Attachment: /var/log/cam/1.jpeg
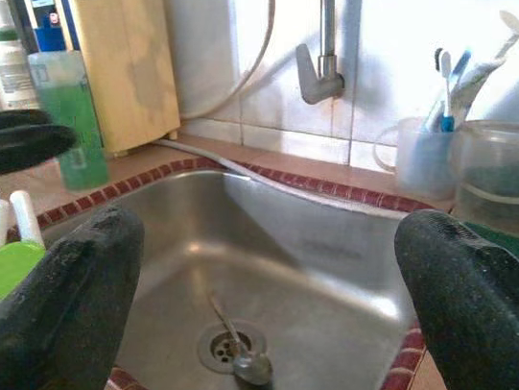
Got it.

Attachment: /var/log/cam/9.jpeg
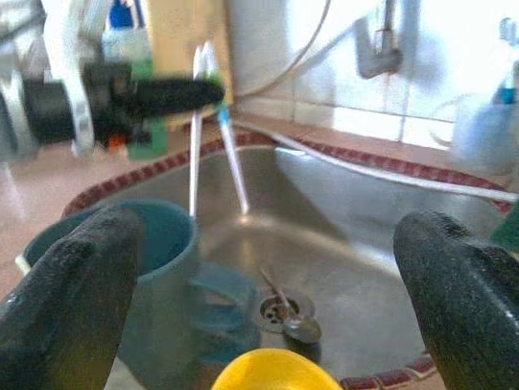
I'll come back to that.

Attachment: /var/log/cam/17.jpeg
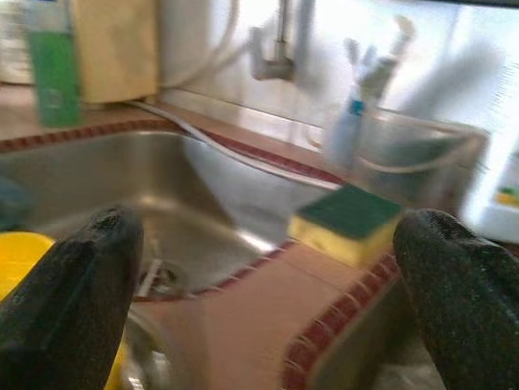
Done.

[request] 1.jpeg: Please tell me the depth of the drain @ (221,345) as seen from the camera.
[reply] 46.2 cm.
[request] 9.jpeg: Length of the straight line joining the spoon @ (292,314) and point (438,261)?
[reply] Estimated: 41.5 cm.
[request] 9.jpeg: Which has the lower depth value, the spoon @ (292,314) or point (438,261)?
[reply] Point (438,261) is closer.
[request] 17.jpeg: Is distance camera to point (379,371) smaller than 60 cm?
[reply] yes
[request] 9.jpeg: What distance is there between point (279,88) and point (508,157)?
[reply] They're about 36.1 cm apart.
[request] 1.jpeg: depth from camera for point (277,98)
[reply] 57.0 cm, roughly.
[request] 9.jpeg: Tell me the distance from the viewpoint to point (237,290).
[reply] The camera is 18.8 cm from point (237,290).
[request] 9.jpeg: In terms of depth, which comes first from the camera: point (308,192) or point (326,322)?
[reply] Going with point (326,322).
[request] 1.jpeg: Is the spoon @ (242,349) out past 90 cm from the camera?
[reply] no
